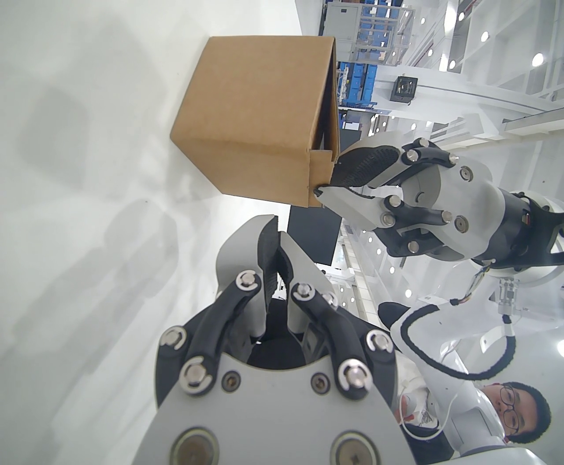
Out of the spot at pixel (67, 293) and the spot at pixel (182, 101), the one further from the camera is the spot at pixel (182, 101).
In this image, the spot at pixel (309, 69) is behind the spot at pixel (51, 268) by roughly 4.4 cm.
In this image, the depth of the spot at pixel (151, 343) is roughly 13.0 cm.
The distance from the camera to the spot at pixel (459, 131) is 583.6 cm.
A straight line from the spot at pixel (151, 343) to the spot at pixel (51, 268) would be 8.2 cm long.
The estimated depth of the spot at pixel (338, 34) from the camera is 461.4 cm.
